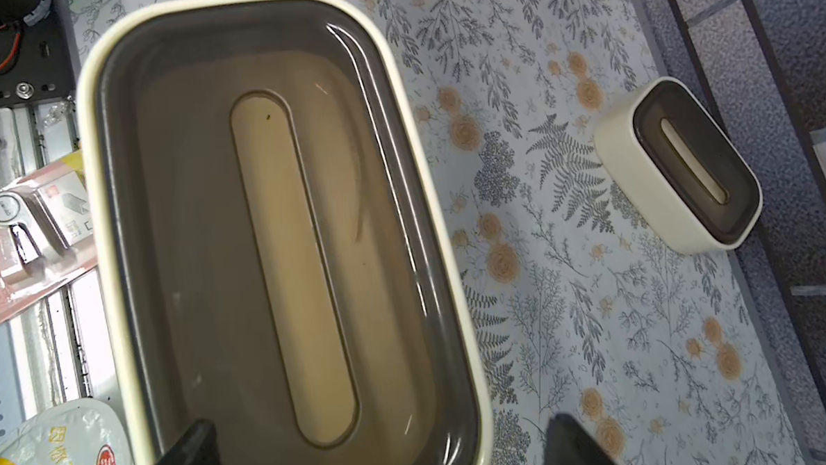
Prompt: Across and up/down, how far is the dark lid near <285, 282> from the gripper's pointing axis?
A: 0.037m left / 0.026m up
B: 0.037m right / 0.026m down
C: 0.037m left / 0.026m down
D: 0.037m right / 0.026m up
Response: C

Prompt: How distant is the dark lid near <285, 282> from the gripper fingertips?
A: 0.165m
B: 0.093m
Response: B

